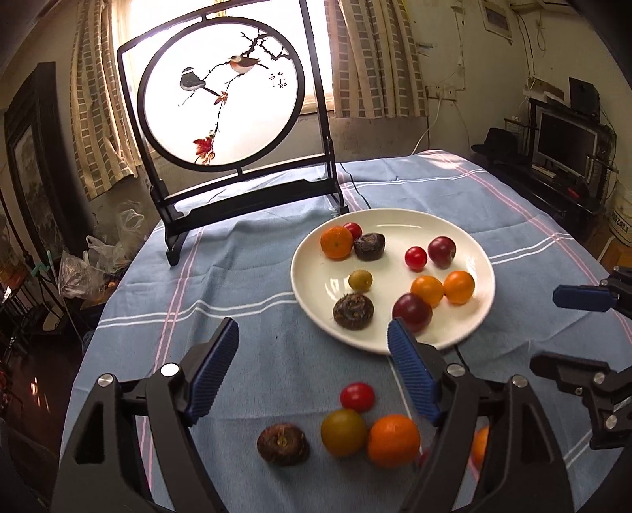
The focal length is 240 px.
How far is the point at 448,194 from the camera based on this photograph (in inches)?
18.00

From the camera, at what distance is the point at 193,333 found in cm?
25.7

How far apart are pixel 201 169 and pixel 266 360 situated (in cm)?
34.3

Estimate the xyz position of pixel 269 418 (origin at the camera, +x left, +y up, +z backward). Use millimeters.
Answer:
(40, -144, -184)

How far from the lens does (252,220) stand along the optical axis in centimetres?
47.4

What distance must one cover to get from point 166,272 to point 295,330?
28.7 cm

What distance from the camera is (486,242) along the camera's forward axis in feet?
1.067

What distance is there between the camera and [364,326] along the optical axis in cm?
24.4

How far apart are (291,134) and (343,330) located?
1.018m

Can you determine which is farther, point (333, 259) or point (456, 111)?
point (456, 111)

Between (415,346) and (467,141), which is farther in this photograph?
(467,141)

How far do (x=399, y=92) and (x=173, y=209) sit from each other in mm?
938

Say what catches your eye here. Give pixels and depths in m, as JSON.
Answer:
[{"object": "brown chestnut", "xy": [283, 443], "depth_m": 0.151}, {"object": "white plate", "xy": [395, 221], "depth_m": 0.370}, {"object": "blue striped cloth", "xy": [236, 284], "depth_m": 0.339}, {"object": "red tomato", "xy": [357, 396], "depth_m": 0.174}, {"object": "green-yellow fruit", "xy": [343, 432], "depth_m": 0.145}, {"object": "black-framed round bird screen", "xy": [221, 94], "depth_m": 0.323}]

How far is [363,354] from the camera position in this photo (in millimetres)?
227

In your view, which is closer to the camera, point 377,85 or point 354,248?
point 354,248

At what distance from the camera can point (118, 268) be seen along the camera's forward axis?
3.024ft

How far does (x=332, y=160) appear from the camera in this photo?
1.396 ft

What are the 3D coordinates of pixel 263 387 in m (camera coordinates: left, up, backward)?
(0.048, -0.125, -0.211)
